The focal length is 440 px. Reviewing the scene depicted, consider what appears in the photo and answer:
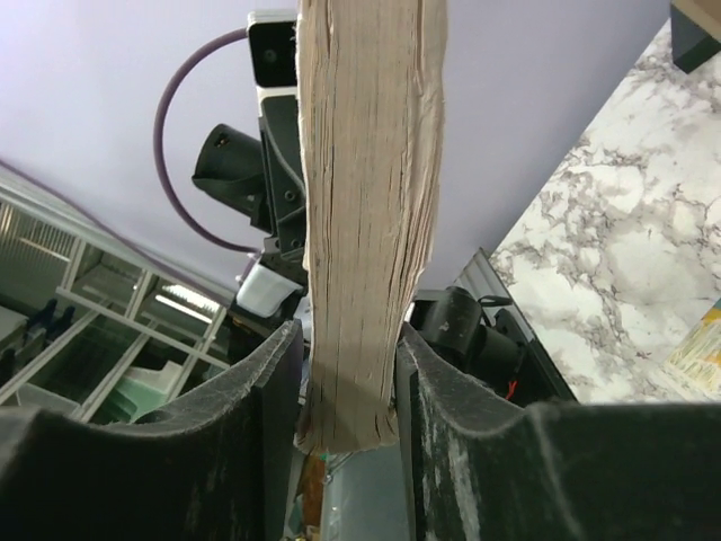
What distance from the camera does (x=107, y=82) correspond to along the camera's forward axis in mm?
666

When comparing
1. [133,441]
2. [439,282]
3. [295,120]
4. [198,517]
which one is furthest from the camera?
[439,282]

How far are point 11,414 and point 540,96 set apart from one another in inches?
30.16

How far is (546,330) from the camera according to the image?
1.732 feet

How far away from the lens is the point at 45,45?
646mm

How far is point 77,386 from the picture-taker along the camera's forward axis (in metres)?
2.40

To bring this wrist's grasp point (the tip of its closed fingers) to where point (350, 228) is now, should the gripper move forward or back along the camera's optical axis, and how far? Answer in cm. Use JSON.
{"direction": "back", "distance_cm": 3.4}

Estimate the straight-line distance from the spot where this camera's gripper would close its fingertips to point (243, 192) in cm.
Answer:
23.4

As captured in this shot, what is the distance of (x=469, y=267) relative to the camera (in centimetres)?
80.3

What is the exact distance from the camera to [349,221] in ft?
0.38

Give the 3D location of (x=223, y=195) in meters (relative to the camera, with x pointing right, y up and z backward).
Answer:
(-0.112, 0.062, -0.353)

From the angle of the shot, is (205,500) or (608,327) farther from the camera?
(608,327)

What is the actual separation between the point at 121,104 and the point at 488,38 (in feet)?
1.86

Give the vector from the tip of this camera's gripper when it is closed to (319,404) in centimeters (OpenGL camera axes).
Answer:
(-0.7, -1.9, 1.8)

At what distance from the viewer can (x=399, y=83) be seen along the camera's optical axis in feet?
0.34

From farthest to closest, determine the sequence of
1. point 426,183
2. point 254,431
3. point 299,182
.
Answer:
point 299,182
point 426,183
point 254,431

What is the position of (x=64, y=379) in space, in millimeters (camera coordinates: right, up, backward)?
(-1650, -582, -2406)

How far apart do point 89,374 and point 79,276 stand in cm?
62.2

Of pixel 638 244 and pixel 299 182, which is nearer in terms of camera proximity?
pixel 299 182

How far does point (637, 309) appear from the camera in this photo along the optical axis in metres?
0.42

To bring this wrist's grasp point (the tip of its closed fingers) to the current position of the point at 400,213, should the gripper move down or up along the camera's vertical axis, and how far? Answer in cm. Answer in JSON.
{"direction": "up", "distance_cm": 3.5}

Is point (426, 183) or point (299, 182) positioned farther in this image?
point (299, 182)

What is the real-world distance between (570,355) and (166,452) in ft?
1.62

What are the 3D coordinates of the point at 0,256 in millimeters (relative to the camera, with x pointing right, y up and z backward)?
(-2152, 102, -2580)

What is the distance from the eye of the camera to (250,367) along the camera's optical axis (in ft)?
0.34

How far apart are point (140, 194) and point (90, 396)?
1985 millimetres
